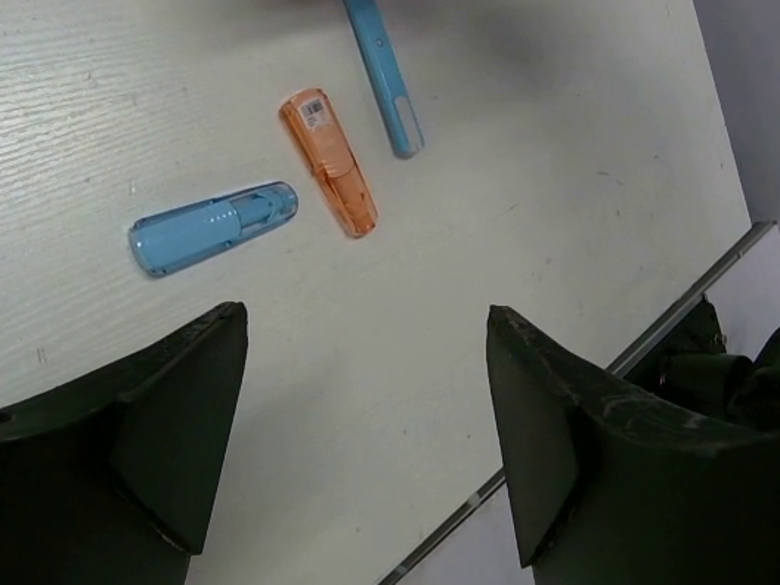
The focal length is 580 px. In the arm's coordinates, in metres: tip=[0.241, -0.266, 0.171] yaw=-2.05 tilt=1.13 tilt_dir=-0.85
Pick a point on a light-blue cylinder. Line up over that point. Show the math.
Light-blue cylinder: at (214, 228)
Spot straight below the gripper: (174, 319)
Offset right in the picture ≈ 0.012 m
Offset up in the picture ≈ 0.044 m
Picture right, in the arm's axes = (cos(yaw), sin(yaw)) = (cos(-2.05), sin(-2.05)) = (-0.461, -0.887)
Picture up, in the arm's axes = (-sin(yaw), cos(yaw)) = (0.887, -0.461)
Move = offset right × picture right + offset up × picture up = 0.012 × (-0.461, -0.887) + 0.044 × (0.887, -0.461) = (0.033, -0.031) m
New position = tip + move = (0.241, -0.266) + (0.033, -0.031) = (0.274, -0.297) m
Length of the move = √(0.033² + (-0.031)²) = 0.045 m
Already lined up (within 0.02 m)? 0.045 ≥ 0.02, so no
